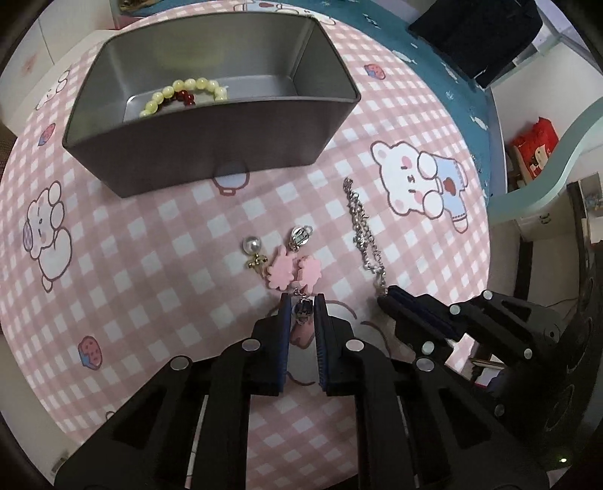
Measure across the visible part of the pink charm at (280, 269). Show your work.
Actual size: about 2.5 cm
Edge pixels: (278, 288), (284, 246)
Size in the image = sqrt((284 - 278)^2 + (288 - 246)^2) = 42 px
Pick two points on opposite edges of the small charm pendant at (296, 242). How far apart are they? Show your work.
Actual size: about 1.7 cm
Edge pixels: (292, 251), (305, 226)
Size in the image = sqrt((305 - 292)^2 + (251 - 226)^2) = 28 px
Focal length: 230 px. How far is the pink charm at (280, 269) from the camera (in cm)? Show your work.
Distance from the camera = focal length * actual size / size in the image = 230 * 2.5 / 42 = 13.7 cm
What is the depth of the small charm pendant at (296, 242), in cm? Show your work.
Distance from the camera = focal length * actual size / size in the image = 230 * 1.7 / 28 = 14.0 cm
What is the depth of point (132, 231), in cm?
11.3
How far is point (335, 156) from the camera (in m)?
0.16
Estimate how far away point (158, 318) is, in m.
0.11
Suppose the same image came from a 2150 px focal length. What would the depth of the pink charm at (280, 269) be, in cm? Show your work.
Distance from the camera = focal length * actual size / size in the image = 2150 * 2.5 / 42 = 128.0 cm
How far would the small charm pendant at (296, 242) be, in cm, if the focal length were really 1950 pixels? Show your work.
Distance from the camera = focal length * actual size / size in the image = 1950 * 1.7 / 28 = 118.4 cm
